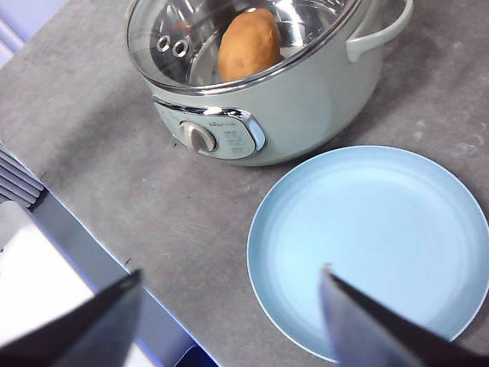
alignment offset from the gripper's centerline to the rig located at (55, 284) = 21.0 cm to the left and 18.3 cm down
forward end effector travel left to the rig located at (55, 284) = 28.1 cm
